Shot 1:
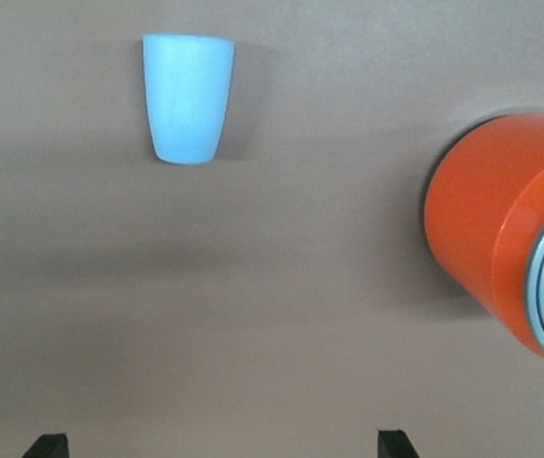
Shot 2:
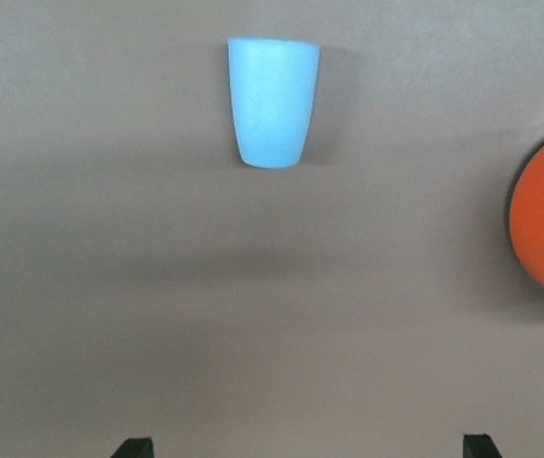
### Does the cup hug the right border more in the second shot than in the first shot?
yes

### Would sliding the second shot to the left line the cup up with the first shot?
yes

